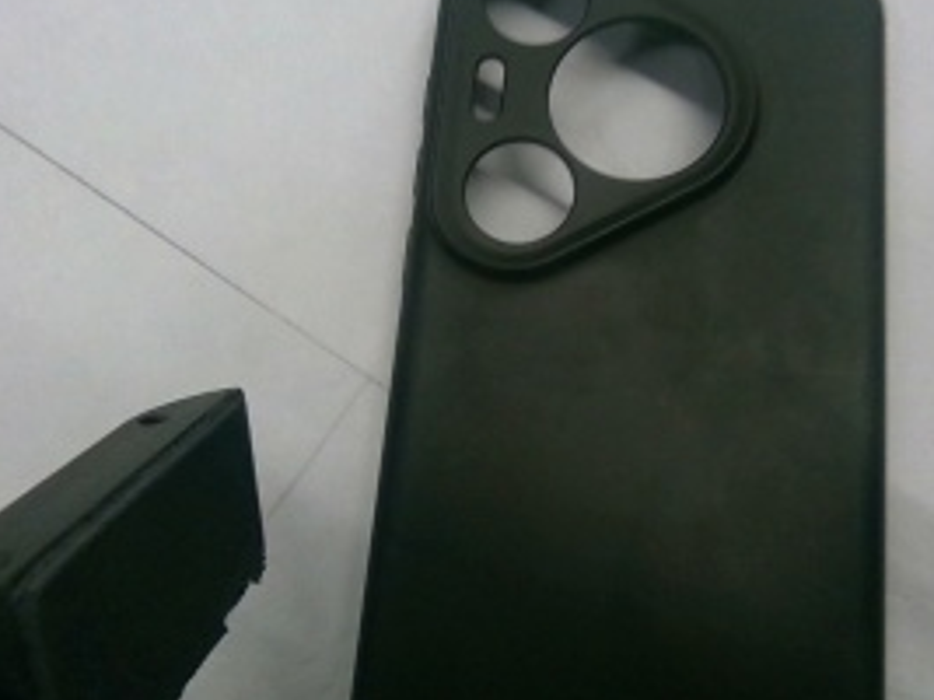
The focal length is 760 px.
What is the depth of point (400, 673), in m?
0.112
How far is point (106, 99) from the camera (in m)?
0.141
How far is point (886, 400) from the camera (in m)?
0.126
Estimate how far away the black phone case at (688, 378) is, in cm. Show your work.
Actual size ~ 7.7 cm
Edges: (393, 378), (883, 378)
Size in pixels = 883 - 393 = 490 px
Depth = focal length * actual size / size in pixels = 760 * 7.7 / 490 = 11.9 cm
